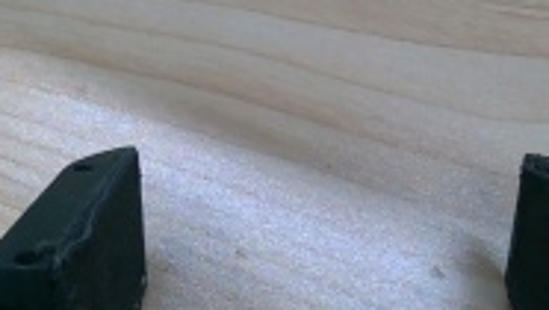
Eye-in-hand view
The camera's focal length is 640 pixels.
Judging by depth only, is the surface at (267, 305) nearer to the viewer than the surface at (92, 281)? no
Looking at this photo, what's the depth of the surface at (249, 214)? 11.2 cm
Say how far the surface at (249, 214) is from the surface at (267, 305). 1.7 cm
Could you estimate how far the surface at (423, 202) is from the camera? 11.4 cm
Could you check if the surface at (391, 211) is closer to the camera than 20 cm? yes
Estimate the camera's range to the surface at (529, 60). 13.1 cm
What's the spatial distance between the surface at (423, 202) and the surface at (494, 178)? 1.4 cm
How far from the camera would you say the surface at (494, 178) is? 11.7 cm
